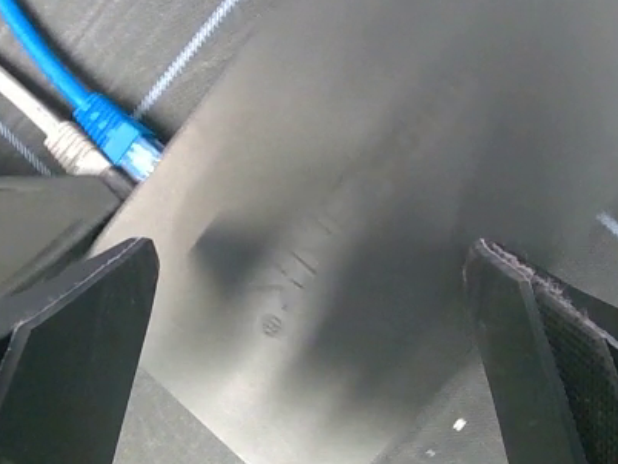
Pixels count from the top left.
1. What's the range from the camera to point (509, 197), in centimeters?
~15.1 cm
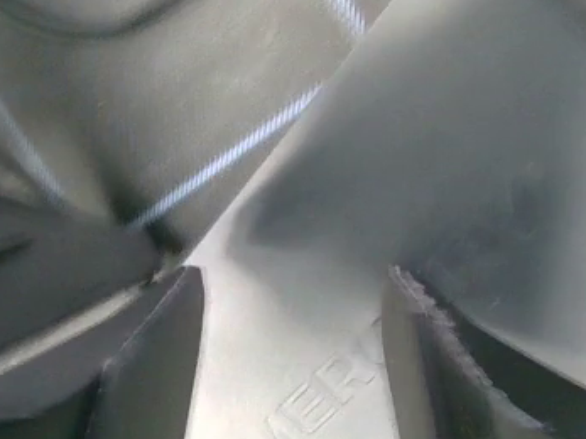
2. What's the range from the camera to point (385, 213), in centimeters?
~14.8 cm
